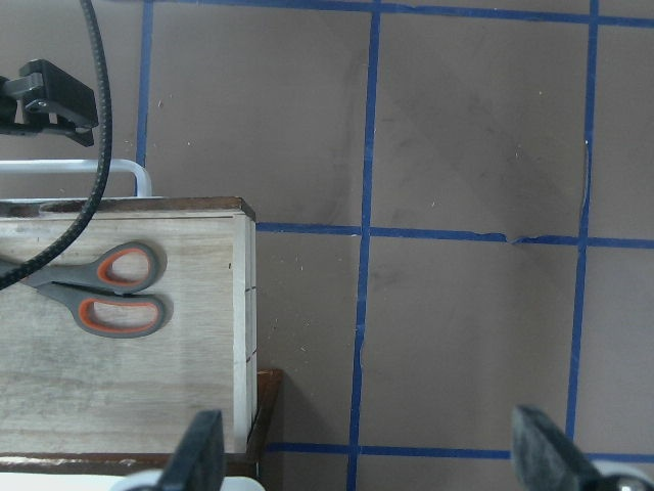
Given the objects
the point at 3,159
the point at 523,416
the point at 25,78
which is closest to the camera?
the point at 523,416

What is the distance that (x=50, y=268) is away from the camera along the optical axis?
1.191ft

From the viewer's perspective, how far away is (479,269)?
51.9 cm

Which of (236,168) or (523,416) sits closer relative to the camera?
(523,416)

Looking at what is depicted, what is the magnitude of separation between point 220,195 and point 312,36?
0.653 feet

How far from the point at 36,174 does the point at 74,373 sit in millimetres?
244

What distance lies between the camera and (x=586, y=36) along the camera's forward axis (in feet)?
1.704

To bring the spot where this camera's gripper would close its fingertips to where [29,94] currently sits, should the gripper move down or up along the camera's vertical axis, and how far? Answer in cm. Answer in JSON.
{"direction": "up", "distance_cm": 15.6}

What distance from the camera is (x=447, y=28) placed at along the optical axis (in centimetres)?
51.7

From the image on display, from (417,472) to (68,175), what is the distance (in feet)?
1.625

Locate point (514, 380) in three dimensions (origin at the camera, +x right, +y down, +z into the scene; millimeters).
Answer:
(203, 148, 521)

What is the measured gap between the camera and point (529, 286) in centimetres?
52.1

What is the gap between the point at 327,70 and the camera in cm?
51.4

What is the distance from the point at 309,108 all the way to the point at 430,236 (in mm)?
191

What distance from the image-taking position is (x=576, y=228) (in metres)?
0.521

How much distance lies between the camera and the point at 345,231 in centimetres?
51.6

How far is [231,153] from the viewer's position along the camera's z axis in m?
0.513

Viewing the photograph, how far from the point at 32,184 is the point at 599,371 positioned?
2.131 ft

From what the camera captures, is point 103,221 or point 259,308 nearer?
point 103,221

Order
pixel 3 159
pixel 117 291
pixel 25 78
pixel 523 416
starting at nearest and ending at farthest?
pixel 523 416 → pixel 25 78 → pixel 117 291 → pixel 3 159

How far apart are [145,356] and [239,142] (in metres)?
0.244

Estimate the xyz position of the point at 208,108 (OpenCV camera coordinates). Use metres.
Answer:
(-0.129, -0.147, 0.512)

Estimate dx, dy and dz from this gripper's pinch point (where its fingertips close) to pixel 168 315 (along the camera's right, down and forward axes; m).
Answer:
(-0.139, -0.002, 0.217)

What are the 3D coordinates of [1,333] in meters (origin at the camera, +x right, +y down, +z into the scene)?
(-0.266, 0.072, 0.384)

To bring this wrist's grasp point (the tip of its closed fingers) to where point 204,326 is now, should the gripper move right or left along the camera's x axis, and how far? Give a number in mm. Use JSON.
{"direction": "left", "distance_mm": 110}

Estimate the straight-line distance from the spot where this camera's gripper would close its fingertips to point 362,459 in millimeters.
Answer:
400

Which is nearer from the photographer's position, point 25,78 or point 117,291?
point 25,78
